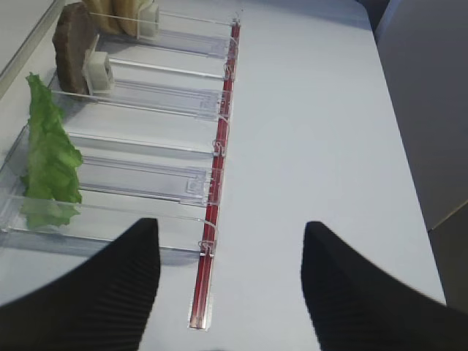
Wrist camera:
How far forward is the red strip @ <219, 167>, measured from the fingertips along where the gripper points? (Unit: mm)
221 mm
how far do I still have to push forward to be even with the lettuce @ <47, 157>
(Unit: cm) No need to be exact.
13 cm
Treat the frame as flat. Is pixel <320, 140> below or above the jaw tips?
Above
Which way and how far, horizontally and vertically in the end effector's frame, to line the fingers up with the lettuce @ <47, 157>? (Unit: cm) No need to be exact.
Left 13 cm; down 2 cm
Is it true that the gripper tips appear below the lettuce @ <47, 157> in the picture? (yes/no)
Yes
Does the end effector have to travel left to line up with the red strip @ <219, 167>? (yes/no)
Yes
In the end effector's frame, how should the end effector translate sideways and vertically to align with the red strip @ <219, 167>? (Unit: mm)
Left 15 mm; down 64 mm
